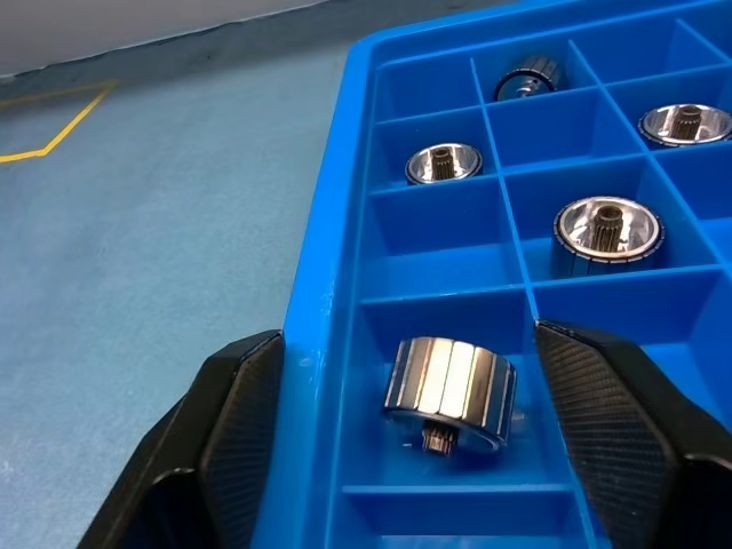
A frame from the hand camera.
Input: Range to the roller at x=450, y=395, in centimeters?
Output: Around 11.2 cm.
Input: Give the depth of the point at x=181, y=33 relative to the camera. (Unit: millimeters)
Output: Looks like 560 mm.
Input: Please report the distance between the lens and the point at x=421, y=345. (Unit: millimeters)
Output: Somewhere near 123 mm.
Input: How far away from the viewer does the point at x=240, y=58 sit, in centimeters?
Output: The point at x=240, y=58 sits about 47.4 cm away.
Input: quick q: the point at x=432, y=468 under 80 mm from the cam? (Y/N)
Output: N
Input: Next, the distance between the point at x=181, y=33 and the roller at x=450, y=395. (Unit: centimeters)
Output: 61.6 cm or so.
